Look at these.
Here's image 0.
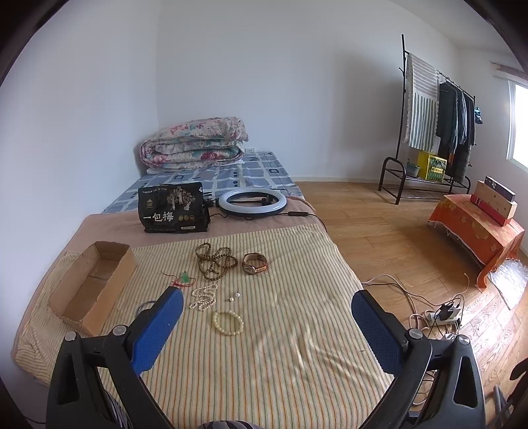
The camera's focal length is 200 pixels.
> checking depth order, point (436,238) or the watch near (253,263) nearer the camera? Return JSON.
{"answer": "watch near (253,263)"}
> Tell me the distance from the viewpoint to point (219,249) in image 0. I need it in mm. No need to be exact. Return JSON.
{"answer_mm": 513}
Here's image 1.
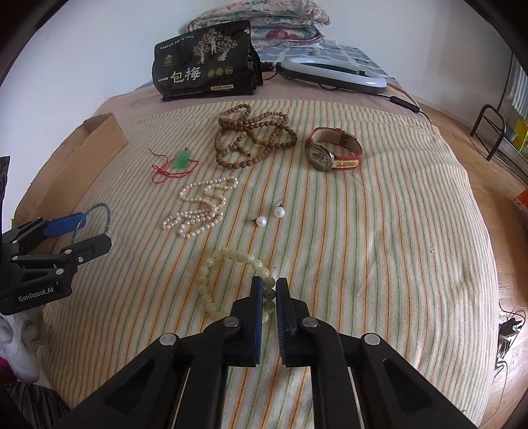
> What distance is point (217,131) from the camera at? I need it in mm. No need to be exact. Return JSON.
{"answer_mm": 238}
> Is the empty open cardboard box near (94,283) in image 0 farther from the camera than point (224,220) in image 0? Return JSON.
{"answer": false}
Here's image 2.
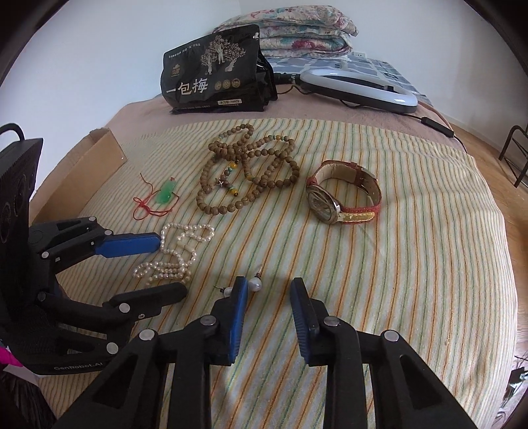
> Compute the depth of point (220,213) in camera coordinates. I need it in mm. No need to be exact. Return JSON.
{"answer_mm": 159}
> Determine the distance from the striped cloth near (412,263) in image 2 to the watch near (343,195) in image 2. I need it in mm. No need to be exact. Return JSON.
{"answer_mm": 79}
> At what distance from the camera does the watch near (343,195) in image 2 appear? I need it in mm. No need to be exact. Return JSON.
{"answer_mm": 158}
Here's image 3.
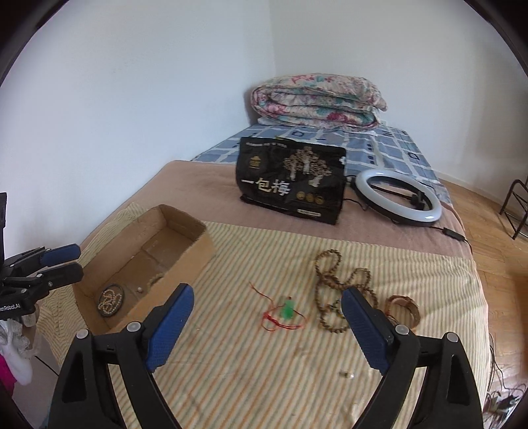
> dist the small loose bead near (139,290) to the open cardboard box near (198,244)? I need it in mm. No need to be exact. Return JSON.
{"answer_mm": 146}
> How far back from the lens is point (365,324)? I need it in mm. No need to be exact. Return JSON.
{"answer_mm": 75}
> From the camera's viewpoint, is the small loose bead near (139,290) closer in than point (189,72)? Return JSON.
{"answer": true}
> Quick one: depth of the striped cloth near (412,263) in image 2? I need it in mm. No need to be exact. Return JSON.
{"answer_mm": 115}
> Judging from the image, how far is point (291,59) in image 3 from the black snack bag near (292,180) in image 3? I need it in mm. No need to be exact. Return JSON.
{"answer_mm": 1363}
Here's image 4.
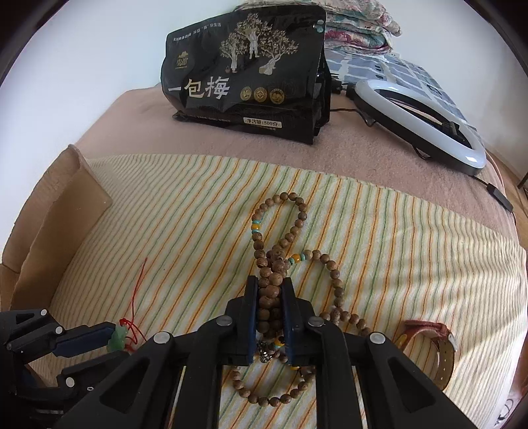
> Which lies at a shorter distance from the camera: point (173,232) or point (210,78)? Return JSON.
{"answer": "point (173,232)"}
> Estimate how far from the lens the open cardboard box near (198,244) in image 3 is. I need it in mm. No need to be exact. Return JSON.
{"answer_mm": 297}
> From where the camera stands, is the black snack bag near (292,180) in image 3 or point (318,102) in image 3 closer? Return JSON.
{"answer": "black snack bag near (292,180) in image 3"}
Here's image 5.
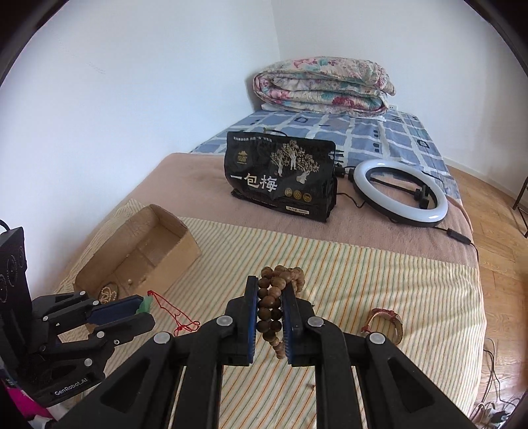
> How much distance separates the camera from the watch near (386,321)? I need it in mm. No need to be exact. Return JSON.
{"answer_mm": 224}
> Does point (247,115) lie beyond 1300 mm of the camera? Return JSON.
{"answer": false}
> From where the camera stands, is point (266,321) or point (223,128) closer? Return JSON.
{"answer": "point (266,321)"}
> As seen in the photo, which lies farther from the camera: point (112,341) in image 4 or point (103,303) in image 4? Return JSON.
{"answer": "point (103,303) in image 4"}
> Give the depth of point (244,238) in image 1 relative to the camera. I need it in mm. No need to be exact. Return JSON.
{"answer_mm": 157}
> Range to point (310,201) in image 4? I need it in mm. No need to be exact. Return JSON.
{"answer_mm": 156}
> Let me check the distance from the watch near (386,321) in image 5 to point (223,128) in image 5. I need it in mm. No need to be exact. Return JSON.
{"answer_mm": 1001}
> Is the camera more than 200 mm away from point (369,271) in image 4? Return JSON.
{"answer": false}
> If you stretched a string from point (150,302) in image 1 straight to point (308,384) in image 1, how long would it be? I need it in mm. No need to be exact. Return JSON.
{"answer_mm": 128}
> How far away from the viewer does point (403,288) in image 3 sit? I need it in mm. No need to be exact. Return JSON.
{"answer_mm": 258}
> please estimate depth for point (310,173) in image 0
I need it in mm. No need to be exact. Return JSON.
{"answer_mm": 1907}
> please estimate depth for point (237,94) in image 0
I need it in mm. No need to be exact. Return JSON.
{"answer_mm": 1422}
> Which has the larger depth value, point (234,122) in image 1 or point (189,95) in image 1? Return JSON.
{"answer": "point (189,95) in image 1"}
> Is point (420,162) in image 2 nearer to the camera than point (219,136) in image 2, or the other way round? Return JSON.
{"answer": "point (420,162) in image 2"}
